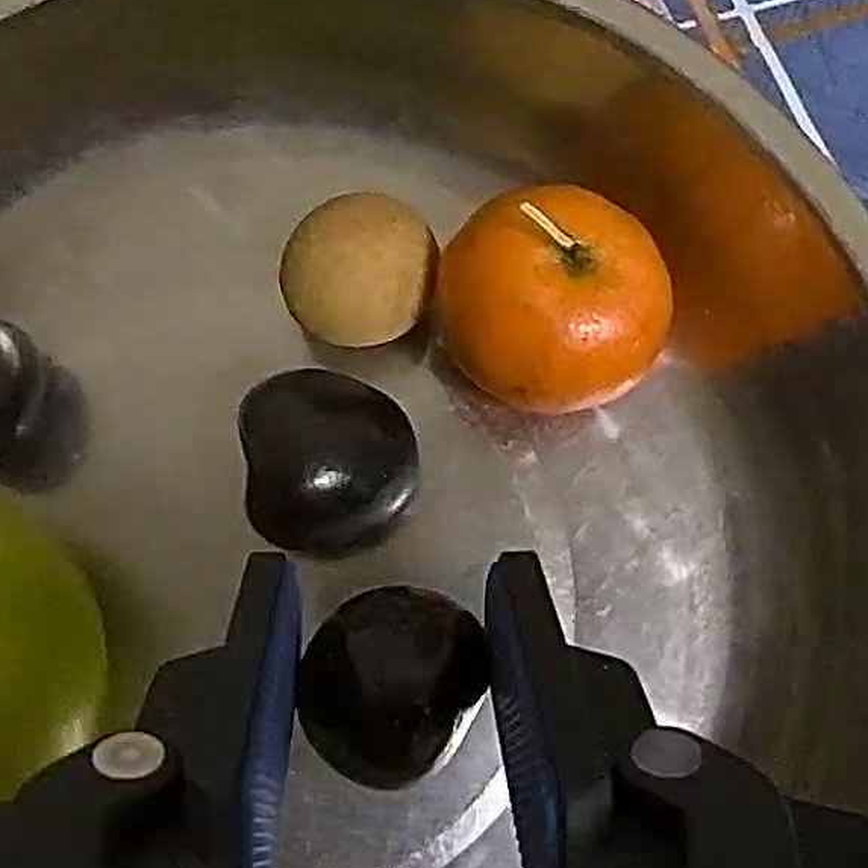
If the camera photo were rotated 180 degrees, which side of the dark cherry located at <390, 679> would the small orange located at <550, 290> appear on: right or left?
left
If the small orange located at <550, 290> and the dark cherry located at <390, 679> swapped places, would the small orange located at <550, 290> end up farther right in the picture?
no
